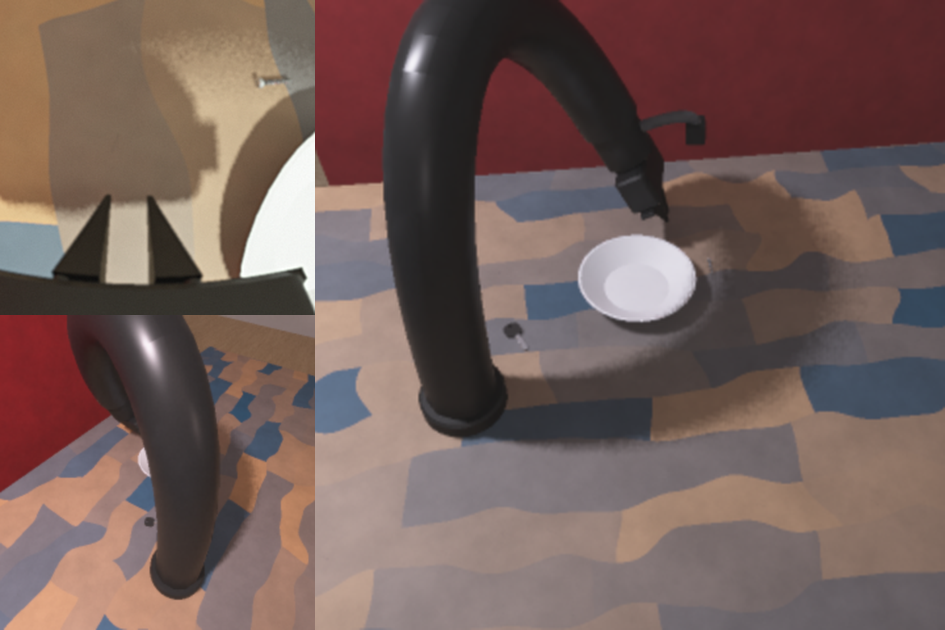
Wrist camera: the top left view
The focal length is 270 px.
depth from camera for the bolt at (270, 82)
around 5.2 in
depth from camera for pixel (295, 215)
around 5.5 in
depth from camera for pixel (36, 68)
around 4.6 in
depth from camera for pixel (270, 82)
around 5.2 in
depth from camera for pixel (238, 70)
around 5.2 in
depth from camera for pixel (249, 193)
around 5.5 in
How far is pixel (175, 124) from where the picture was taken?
around 5.1 in
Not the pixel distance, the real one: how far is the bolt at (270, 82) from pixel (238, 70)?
around 0.7 in
